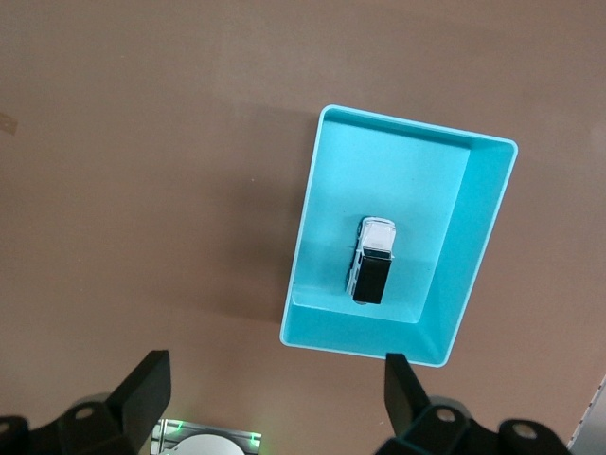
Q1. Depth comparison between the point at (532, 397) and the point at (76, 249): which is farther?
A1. The point at (532, 397)

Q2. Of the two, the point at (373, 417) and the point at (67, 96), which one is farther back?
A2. The point at (373, 417)

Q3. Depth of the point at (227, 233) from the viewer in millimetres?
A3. 563 millimeters

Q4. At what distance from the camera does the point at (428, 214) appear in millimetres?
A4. 559 millimeters

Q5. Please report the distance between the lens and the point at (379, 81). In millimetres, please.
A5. 504 millimeters

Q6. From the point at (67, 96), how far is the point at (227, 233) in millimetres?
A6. 290 millimeters

